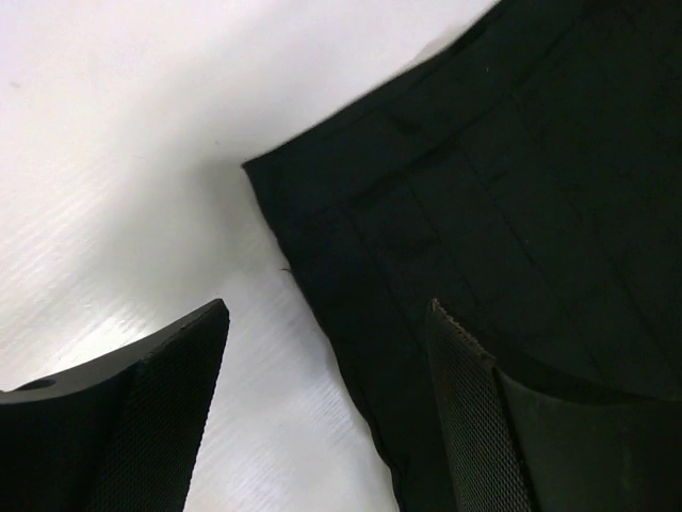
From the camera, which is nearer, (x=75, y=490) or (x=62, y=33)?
(x=75, y=490)

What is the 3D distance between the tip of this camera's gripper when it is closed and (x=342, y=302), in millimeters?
73

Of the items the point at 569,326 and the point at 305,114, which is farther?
the point at 569,326

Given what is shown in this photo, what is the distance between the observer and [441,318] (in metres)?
0.126

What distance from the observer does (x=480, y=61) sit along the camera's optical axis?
0.242 metres

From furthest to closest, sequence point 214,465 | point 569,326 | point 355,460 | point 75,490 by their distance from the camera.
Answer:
point 569,326
point 355,460
point 214,465
point 75,490

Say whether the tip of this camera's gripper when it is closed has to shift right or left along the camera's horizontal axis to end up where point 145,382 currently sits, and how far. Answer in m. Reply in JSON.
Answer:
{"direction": "left", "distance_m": 0.035}

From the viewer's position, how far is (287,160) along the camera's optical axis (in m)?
0.213

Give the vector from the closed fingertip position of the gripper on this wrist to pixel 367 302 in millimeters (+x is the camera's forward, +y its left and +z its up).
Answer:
(77, -20, -6)

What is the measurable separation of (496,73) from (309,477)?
25.6 centimetres

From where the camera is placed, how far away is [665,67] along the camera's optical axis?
0.278 metres

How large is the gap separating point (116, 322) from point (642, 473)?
20.4cm

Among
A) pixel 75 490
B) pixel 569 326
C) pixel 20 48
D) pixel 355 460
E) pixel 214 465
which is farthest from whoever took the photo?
pixel 569 326

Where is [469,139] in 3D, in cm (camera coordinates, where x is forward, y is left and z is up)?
(24.2, -7.5, 7.0)

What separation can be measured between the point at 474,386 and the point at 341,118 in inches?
6.56

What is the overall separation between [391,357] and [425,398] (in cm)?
3.3

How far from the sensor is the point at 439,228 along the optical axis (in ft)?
0.785

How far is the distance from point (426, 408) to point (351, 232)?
0.110m

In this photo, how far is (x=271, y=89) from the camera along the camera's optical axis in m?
0.211

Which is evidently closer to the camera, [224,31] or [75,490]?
[75,490]

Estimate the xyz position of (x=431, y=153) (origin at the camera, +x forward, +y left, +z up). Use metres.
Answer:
(0.236, -0.051, 0.060)

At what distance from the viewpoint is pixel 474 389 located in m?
0.094

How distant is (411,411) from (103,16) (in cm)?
24.9

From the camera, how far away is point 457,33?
24.1cm

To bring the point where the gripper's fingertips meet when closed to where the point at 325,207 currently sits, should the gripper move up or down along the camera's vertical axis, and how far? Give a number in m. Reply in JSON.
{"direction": "up", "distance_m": 0.044}

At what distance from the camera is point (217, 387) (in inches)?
8.37

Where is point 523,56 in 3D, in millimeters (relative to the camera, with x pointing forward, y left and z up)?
(251, -110, 123)
